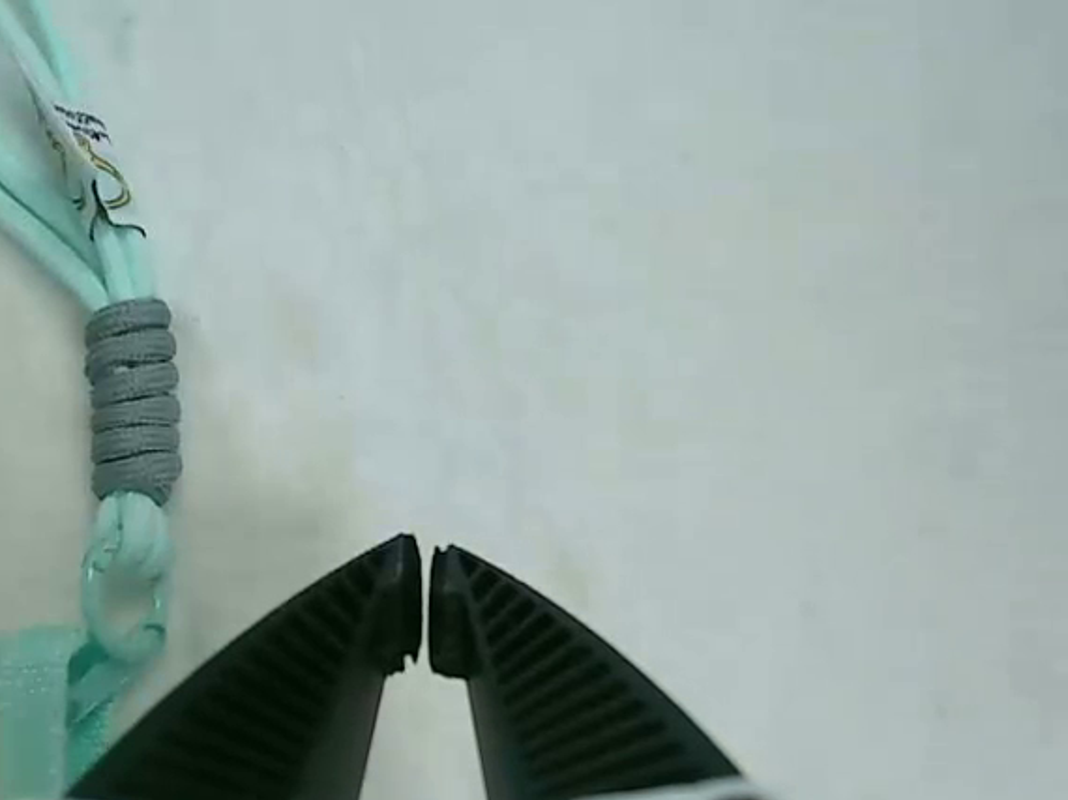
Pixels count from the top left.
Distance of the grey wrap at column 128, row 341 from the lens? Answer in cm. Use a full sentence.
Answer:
From the lens, the grey wrap at column 128, row 341 is about 16.9 cm away.
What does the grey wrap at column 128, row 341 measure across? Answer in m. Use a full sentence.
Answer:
Side to side, the width of the grey wrap at column 128, row 341 is about 0.016 m.
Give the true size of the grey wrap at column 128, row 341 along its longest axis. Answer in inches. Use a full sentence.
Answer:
Measured end to end, the grey wrap at column 128, row 341 is approximately 1.5 in.
